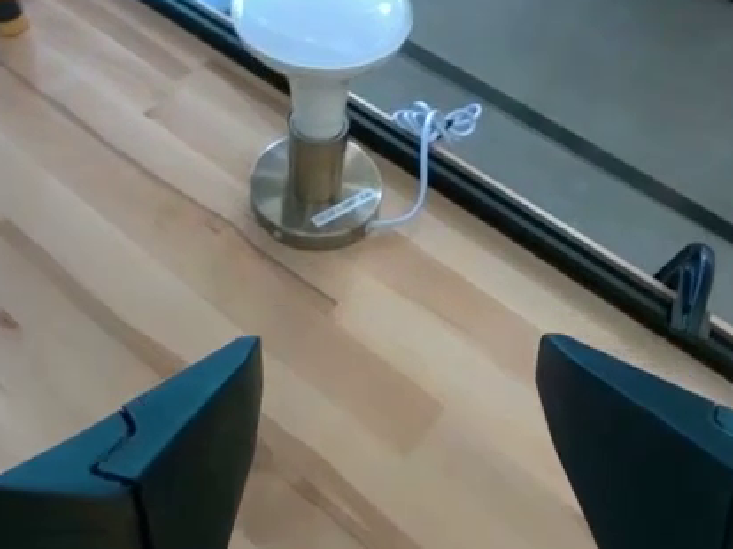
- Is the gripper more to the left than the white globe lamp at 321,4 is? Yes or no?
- No.
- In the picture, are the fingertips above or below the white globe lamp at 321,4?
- Below.
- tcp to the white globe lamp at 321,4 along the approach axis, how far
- 22.3 cm.
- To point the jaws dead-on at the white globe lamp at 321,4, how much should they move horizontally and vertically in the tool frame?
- Left: 3.1 cm, up: 7.7 cm.
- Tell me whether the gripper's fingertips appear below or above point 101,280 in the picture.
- Below.
